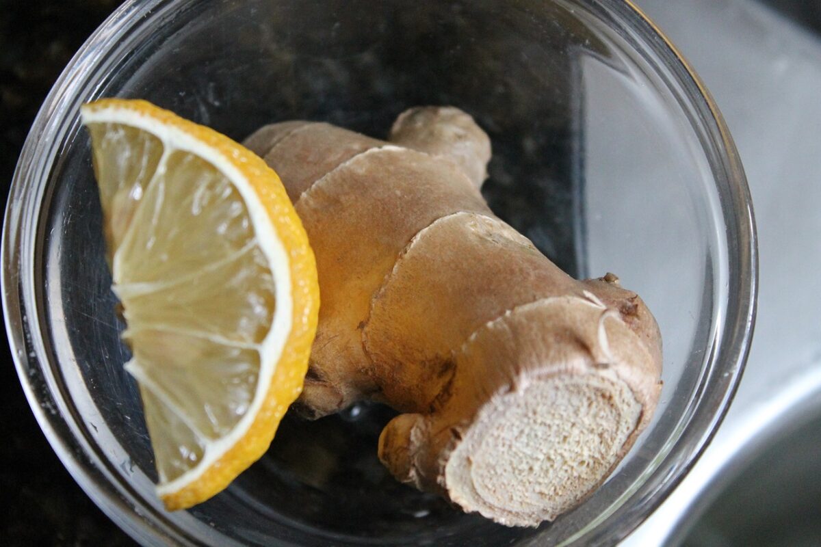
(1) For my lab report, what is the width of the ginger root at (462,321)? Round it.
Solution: 4 cm
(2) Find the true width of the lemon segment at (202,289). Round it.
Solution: 3 cm
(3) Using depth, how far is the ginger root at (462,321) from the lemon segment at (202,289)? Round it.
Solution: 4 cm
